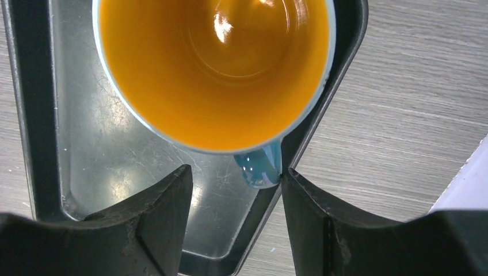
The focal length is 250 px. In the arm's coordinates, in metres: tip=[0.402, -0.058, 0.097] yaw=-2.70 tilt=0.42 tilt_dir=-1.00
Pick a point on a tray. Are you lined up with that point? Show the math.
Tray: pixel (97, 158)
Where the gripper would land: (242, 120)
Error right in the picture ≈ -0.151 m
Error up in the picture ≈ -0.048 m
Picture right, in the arm's axes = (cos(yaw), sin(yaw)) = (cos(-2.70), sin(-2.70)) = (-0.904, -0.427)
Picture up, in the arm's axes = (-sin(yaw), cos(yaw)) = (0.427, -0.904)
Move = error right * picture right + error up * picture up = -0.151 * (-0.904, -0.427) + (-0.048) * (0.427, -0.904) = (0.116, 0.108) m
Target = tip + move = (0.402, -0.058) + (0.116, 0.108) = (0.518, 0.050) m
Length of the move = sqrt(0.116^2 + 0.108^2) = 0.158 m
Lined up (within 0.02 m)? 0.158 >= 0.02, so no
